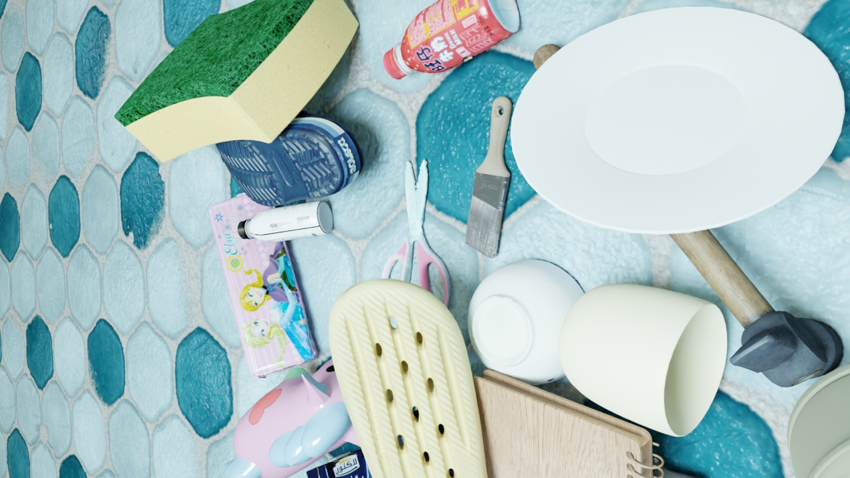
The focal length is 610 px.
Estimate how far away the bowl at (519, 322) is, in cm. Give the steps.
Edge pixels: (530, 259), (530, 384)
Real span ≈ 11.0 cm
Span in pixels = 384 - 259 = 125 px
Distance from the camera = focal length × real span / span in pixels = 610 × 11.0 / 125 = 53.7 cm
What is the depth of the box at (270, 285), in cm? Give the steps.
Edge pixels: (237, 195), (284, 369)
Real span ≈ 23.7 cm
Span in pixels = √((284 - 237)² + (369 - 195)²) = 180 px
Distance from the camera = focal length × real span / span in pixels = 610 × 23.7 / 180 = 80.3 cm
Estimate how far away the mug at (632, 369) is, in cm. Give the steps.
Edge pixels: (558, 356), (726, 356)
Real span ≈ 12.7 cm
Span in pixels = 726 - 558 = 168 px
Distance from the camera = focal length × real span / span in pixels = 610 × 12.7 / 168 = 46.1 cm
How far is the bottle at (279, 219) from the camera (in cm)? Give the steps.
Edge pixels: (236, 230), (332, 216)
Real span ≈ 11.6 cm
Span in pixels = √((332 - 236)² + (230 - 216)²) = 97 px
Distance from the camera = focal length × real span / span in pixels = 610 × 11.6 / 97 = 72.9 cm
